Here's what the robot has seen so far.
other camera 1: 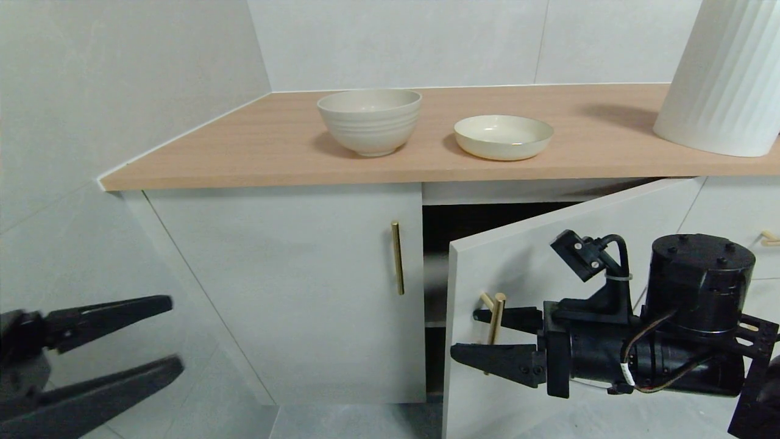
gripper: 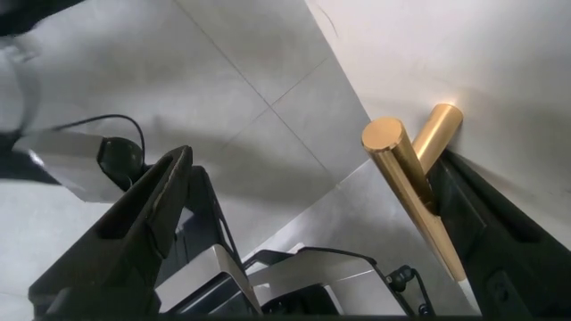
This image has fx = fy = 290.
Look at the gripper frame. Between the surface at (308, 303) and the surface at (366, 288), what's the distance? roughly 13.8 cm
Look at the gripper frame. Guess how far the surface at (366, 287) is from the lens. Roughly 65.6 cm.
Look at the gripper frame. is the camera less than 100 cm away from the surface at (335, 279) Yes.
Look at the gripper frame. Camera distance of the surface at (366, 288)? That's 65.4 cm.
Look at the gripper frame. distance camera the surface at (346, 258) It's roughly 72.5 cm from the lens.
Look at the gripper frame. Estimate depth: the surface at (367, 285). It's 65.9 cm away.
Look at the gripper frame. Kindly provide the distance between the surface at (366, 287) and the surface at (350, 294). My estimate is 4.0 cm.
